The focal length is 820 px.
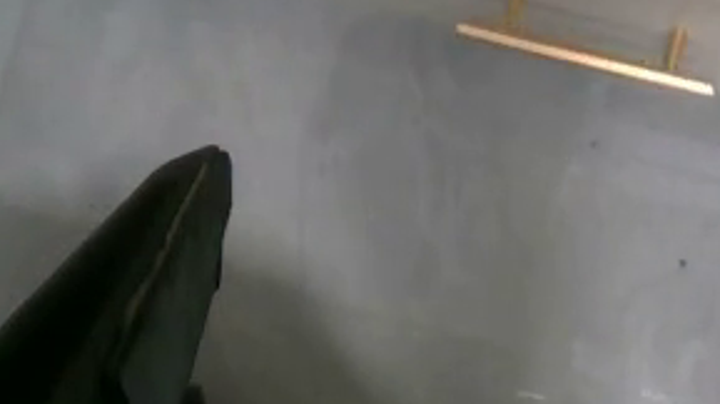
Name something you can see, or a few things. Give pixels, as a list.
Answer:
- bottom drawer handle (579, 56)

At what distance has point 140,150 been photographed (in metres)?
0.719

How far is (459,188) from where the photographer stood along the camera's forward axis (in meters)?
0.655

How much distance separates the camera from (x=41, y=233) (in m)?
0.732

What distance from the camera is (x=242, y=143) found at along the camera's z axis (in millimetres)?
700

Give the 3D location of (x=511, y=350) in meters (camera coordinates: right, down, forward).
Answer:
(0.121, 0.118, 0.639)

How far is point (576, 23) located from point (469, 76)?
206mm

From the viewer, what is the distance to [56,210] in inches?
28.74

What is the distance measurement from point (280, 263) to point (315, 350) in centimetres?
7.7

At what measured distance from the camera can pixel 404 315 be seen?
66.0 centimetres

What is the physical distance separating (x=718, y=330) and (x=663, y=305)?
0.151 feet

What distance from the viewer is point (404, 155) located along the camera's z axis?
0.667 m

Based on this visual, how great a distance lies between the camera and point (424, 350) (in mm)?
655

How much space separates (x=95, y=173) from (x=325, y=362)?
0.252 metres

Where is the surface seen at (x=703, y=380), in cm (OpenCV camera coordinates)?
(26.6, 13.9, 60.2)
